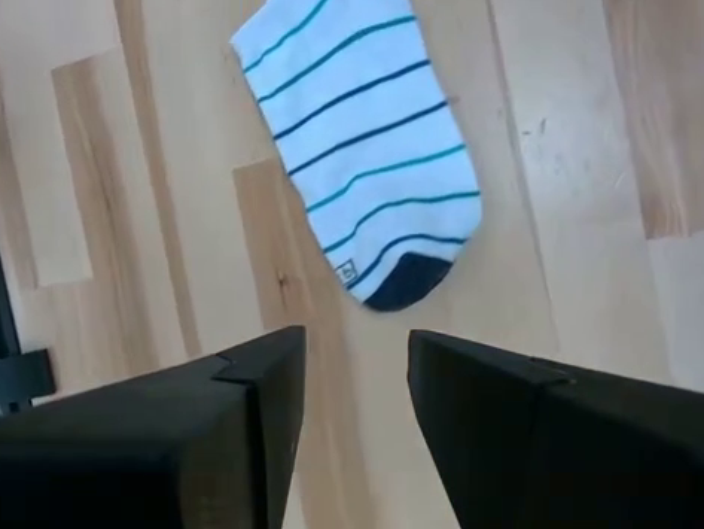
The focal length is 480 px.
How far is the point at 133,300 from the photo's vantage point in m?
0.244

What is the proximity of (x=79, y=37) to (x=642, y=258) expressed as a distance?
292mm

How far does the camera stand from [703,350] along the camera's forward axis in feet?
0.718

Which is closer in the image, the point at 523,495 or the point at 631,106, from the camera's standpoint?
the point at 523,495

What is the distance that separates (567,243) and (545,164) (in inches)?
1.43

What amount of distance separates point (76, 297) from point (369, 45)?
196 mm

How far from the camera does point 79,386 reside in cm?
25.0

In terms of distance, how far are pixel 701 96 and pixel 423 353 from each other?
0.645 feet

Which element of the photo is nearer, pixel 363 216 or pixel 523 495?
pixel 523 495

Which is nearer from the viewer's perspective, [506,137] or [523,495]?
[523,495]

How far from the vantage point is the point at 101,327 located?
0.246 meters

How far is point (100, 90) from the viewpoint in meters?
0.240

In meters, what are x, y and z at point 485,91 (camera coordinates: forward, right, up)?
(0.222, 0.060, 0.077)

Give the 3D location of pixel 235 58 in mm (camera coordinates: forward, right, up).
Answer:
(232, -57, 100)

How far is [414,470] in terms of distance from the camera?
235 mm

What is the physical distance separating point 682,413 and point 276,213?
0.654ft

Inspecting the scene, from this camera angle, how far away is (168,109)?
23.7 cm

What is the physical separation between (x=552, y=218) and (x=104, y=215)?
21.9 cm

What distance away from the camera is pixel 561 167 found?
0.723ft

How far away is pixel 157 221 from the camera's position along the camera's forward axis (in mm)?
240

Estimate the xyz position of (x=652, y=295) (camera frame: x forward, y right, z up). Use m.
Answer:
(0.220, 0.130, -0.014)
